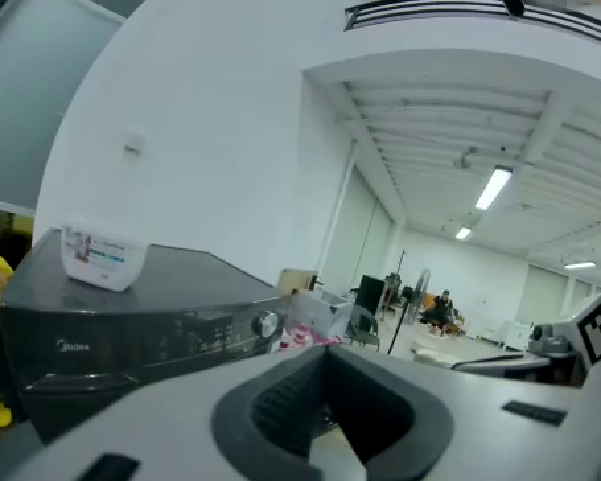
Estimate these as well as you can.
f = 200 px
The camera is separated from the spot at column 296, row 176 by 1.68 m.
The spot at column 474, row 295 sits 3.83 m from the camera.
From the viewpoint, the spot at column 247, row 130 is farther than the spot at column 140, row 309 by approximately 0.97 m.
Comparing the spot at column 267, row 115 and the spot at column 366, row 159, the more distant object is the spot at column 366, row 159.
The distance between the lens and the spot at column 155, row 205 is 0.94 m.
